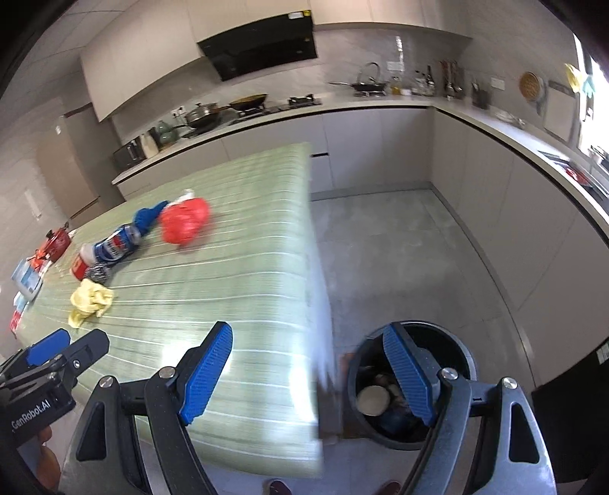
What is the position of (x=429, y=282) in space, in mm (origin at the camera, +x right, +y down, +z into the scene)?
(691, 113, 1179)

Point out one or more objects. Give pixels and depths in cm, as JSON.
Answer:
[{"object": "black bin", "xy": [463, 356], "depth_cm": 32.1}]

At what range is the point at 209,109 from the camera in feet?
5.009

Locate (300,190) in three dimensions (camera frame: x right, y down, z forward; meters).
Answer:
(-0.010, -0.135, 0.426)

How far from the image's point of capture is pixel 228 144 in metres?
1.526

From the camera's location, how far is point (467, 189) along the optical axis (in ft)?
3.863

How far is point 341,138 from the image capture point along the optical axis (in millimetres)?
1516

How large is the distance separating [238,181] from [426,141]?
162.7 cm

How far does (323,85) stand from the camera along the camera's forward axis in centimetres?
160.9

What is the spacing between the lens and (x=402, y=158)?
1.594 meters

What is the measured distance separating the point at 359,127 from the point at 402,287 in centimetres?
113.4

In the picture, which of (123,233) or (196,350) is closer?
(196,350)

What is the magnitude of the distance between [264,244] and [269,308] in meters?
0.104

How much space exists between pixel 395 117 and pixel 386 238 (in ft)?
2.935

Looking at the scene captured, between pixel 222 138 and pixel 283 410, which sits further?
pixel 222 138

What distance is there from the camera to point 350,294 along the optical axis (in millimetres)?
1244

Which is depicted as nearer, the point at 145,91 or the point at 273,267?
the point at 273,267

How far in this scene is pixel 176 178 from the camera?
1.703m
